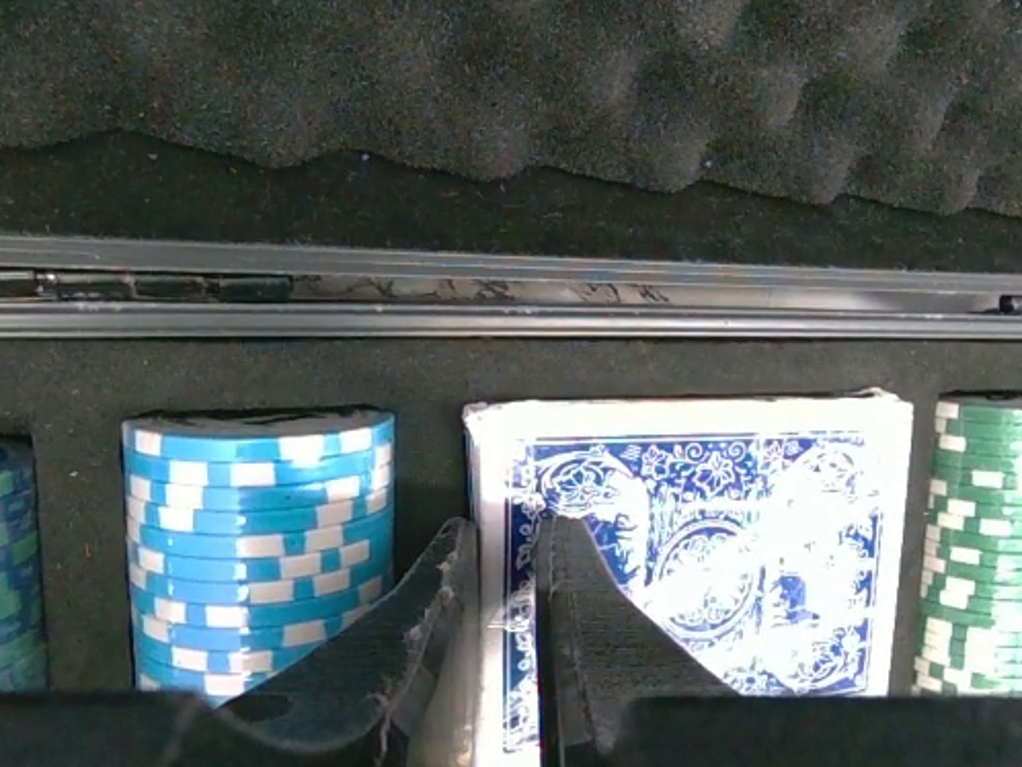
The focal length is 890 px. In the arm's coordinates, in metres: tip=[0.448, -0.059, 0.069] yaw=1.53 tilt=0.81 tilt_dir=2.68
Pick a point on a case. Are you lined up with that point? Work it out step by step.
Case: at (64, 245)
Going straight down, the gripper lands at: (517, 537)
Gap right in the image ~ -0.064 m
Gap up in the image ~ 0.047 m
Image right, in the arm's axes = (cos(yaw), sin(yaw)) = (cos(1.53), sin(1.53)) = (0.041, 0.999)
Image up, in the arm's axes = (-sin(yaw), cos(yaw)) = (-0.999, 0.041)
Move = gap right * image right + gap up * image up = -0.064 * (0.041, 0.999) + 0.047 * (-0.999, 0.041) = (-0.050, -0.062) m
Target = tip + move = (0.448, -0.059) + (-0.050, -0.062) = (0.398, -0.121) m
Length of the move = sqrt((-0.050)**2 + (-0.062)**2) = 0.080 m
Lined up (within 0.02 m)? 0.080 >= 0.02, so no
